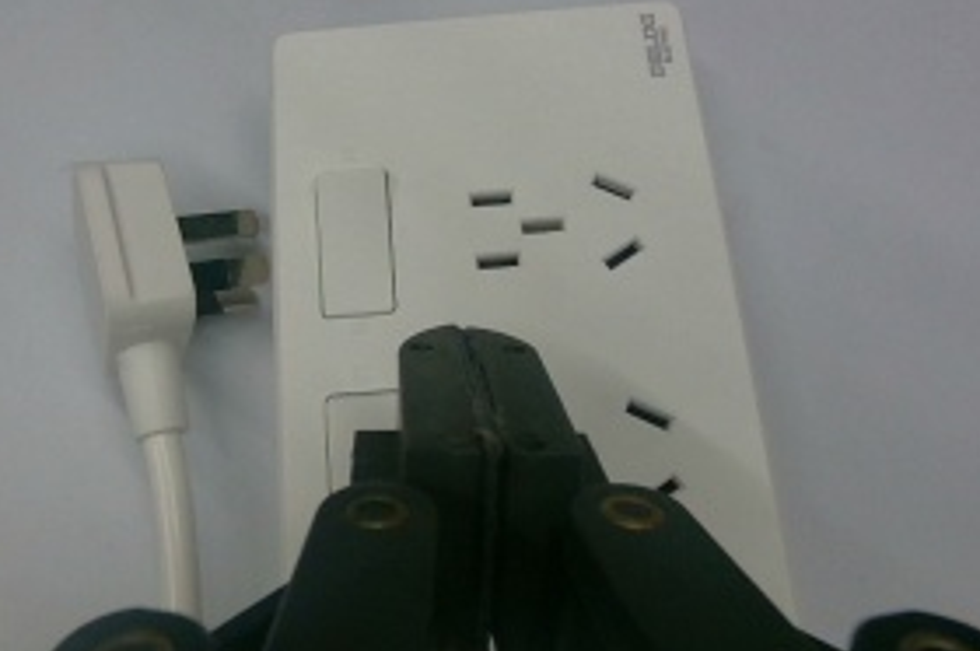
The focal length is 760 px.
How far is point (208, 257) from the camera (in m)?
0.167
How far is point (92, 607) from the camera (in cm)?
15.4
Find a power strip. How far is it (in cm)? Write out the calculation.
Position in the image: (495, 187)
Edges: (276, 332), (738, 306)
Size in pixels = √((738 − 276)² + (332 − 306)²) = 463 px
Actual size ≈ 8.4 cm
Depth = focal length × actual size ÷ size in pixels = 760 × 8.4 ÷ 463 = 13.8 cm
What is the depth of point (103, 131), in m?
0.186
